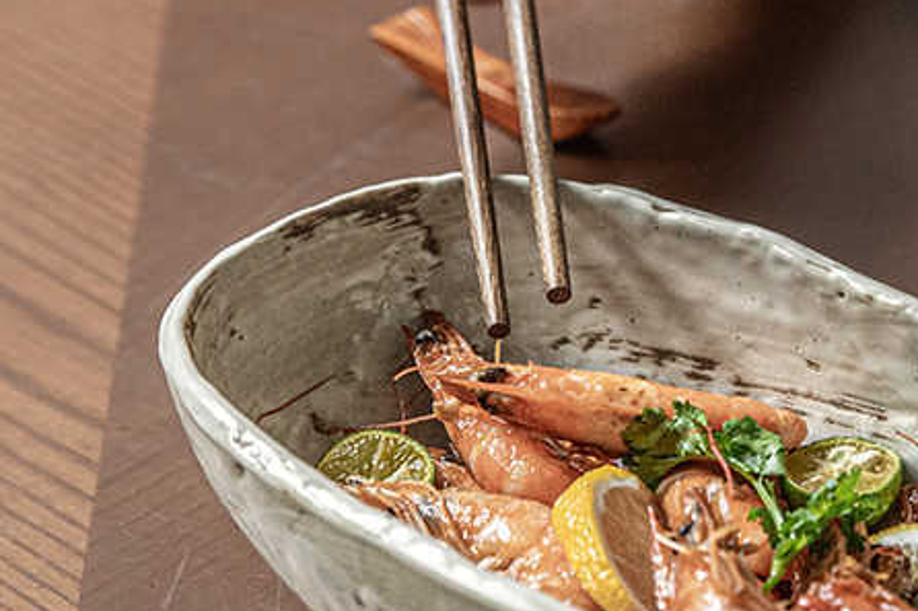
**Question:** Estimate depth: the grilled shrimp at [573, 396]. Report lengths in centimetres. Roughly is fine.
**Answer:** It's roughly 68 centimetres from the lens.

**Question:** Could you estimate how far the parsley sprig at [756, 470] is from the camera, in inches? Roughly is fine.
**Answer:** 26 inches or so.

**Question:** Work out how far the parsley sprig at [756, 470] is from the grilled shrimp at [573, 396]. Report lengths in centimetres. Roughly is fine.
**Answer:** Estimated: 5 centimetres.

